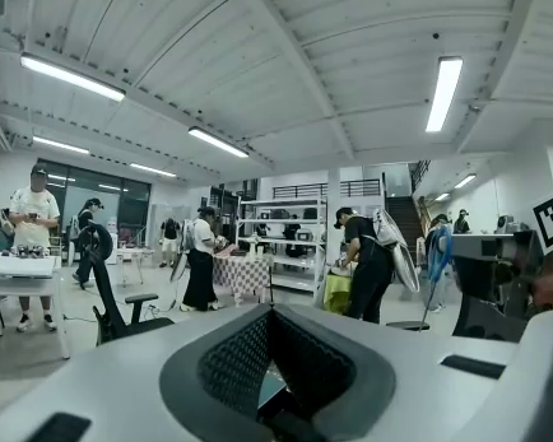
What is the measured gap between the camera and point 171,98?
2117mm

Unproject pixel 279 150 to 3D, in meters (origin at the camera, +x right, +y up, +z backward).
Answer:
(0.068, 1.503, -3.932)

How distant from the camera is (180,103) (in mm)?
2252

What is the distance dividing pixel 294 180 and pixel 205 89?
3.713m

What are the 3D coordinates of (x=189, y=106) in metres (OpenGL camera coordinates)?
(-1.256, 1.631, -2.331)

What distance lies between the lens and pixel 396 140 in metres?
3.029

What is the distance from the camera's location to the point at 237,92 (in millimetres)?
2097

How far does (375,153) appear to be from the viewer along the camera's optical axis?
349.8 cm

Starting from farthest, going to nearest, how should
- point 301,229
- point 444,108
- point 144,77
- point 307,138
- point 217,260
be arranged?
point 301,229, point 307,138, point 217,260, point 144,77, point 444,108

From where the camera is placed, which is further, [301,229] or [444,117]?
[301,229]

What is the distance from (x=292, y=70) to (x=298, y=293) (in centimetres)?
357.2

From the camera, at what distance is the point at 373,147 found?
342.2cm

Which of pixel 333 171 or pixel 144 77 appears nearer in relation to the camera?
pixel 144 77

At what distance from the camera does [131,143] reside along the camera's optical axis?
131.00 inches

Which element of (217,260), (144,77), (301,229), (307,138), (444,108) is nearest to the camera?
(444,108)

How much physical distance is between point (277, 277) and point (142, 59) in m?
4.207

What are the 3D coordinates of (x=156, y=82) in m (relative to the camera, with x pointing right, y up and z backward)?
(-1.472, 1.669, -1.761)

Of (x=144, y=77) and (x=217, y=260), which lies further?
(x=217, y=260)

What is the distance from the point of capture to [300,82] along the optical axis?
189.4cm

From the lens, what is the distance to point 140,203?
15.481 feet

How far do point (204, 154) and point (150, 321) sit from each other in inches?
151.50

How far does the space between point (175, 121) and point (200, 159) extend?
2148 mm

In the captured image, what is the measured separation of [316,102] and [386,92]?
0.910 metres
